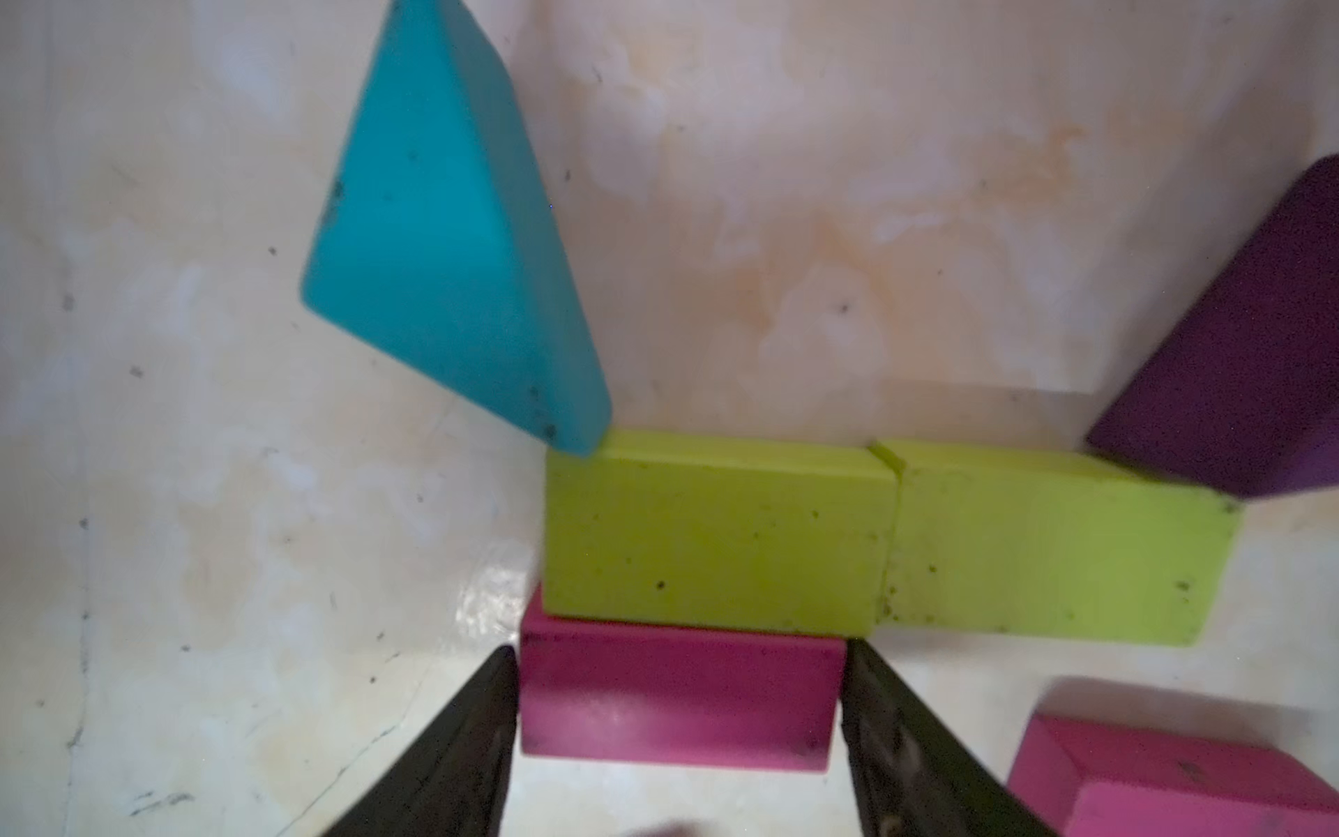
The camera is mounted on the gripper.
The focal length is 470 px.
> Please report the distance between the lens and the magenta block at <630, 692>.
approx. 8.8 centimetres
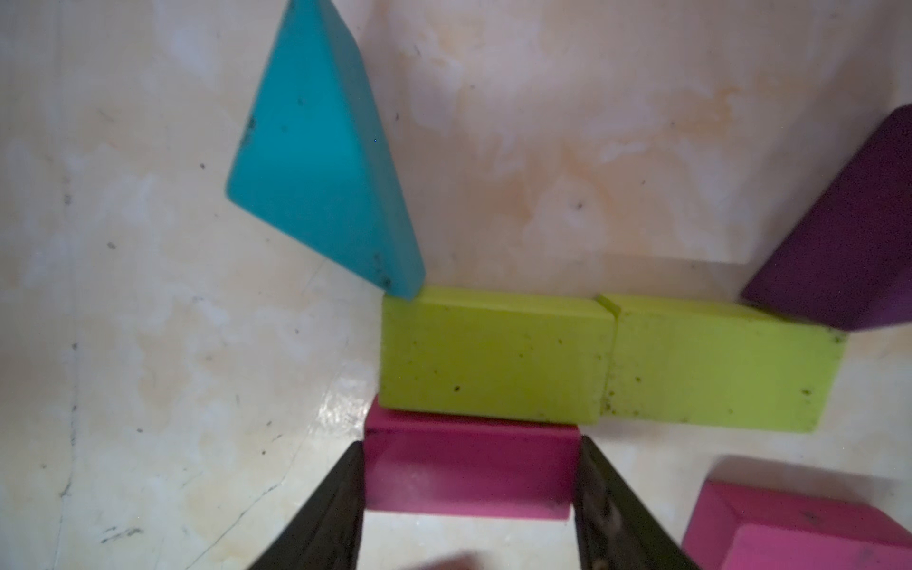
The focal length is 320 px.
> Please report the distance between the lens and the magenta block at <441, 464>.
approx. 8.9 centimetres
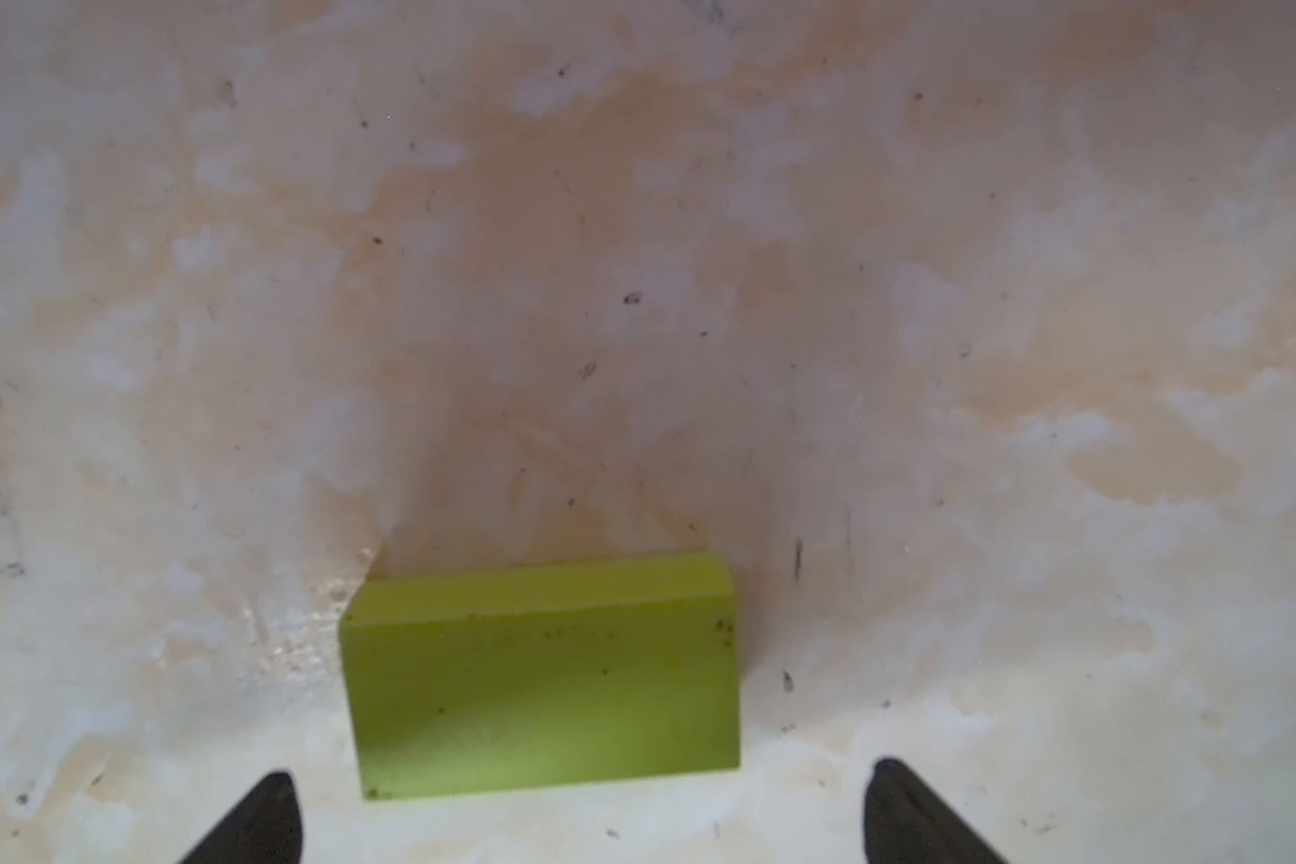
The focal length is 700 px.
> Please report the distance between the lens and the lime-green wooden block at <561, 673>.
approx. 10.5 centimetres
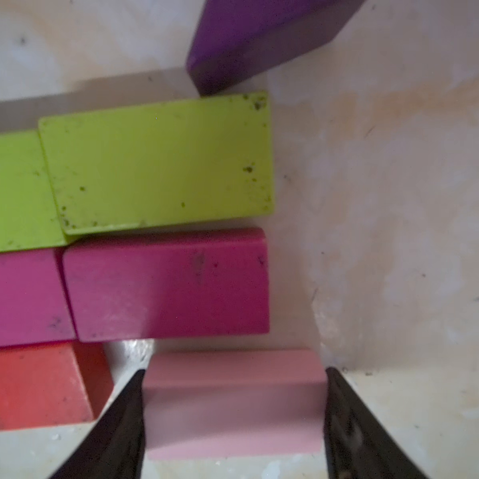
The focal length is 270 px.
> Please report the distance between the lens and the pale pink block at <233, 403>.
approx. 8.4 centimetres
